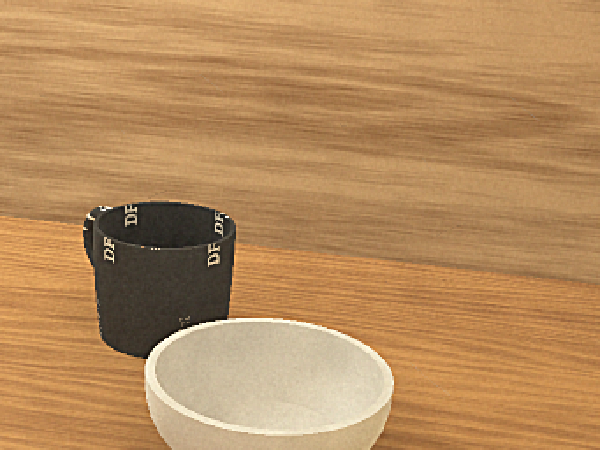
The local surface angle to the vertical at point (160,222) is 1°.
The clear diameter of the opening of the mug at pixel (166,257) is 76 mm.
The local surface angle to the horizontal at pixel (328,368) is 72°.
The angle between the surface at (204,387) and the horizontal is 52°.
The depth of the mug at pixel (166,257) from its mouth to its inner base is 61 mm.
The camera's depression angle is 19°.
